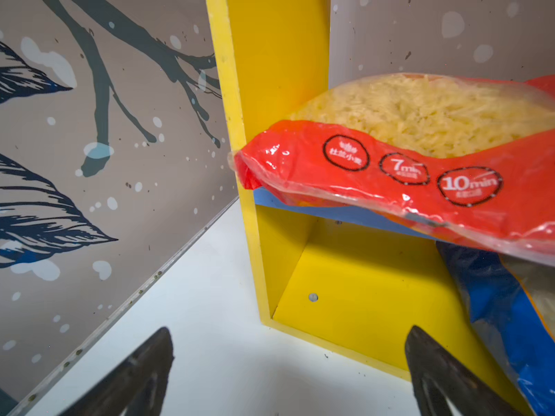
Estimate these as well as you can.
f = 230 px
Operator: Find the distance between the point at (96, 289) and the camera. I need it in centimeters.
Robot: 29.2
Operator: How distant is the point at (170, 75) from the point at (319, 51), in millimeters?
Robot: 228
